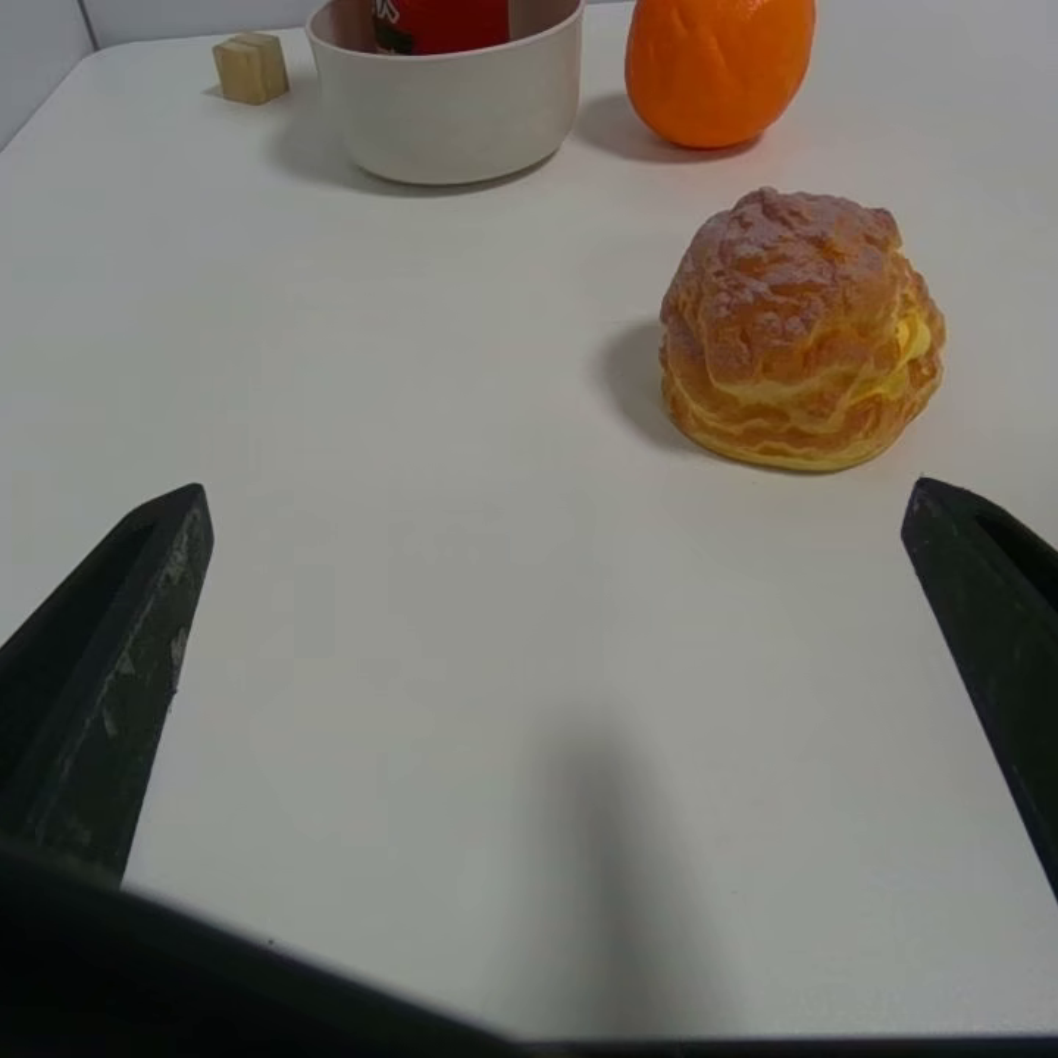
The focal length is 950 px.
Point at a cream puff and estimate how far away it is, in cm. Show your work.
Position in the image: (804, 332)
Edges: (660, 313), (944, 350)
Span in the image = sqrt((944 - 660)^2 + (350 - 313)^2) = 286 px
Actual span ≈ 7.2 cm
Depth = focal length * actual span / span in the image = 950 * 7.2 / 286 = 23.9 cm
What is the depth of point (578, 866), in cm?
18.3
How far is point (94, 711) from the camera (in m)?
0.079
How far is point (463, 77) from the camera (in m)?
0.341
